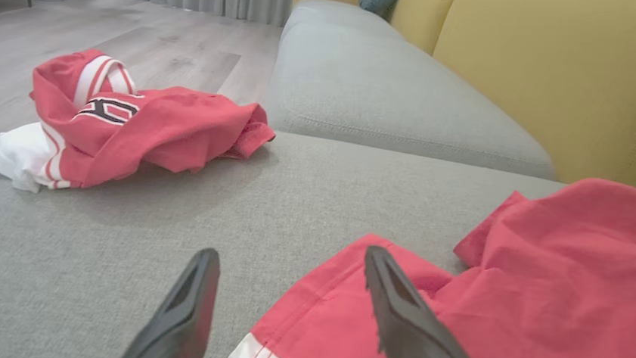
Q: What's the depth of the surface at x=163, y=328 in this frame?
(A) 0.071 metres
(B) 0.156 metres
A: A
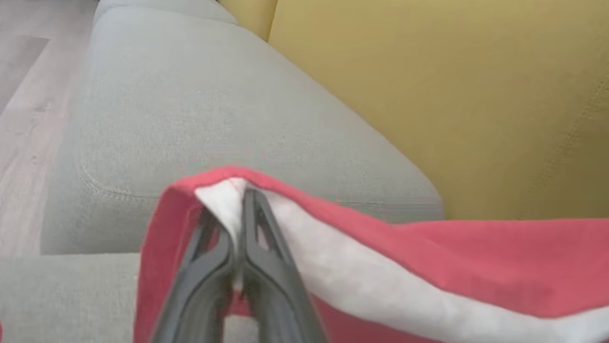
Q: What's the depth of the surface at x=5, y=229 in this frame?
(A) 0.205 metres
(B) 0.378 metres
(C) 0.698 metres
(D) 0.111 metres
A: C
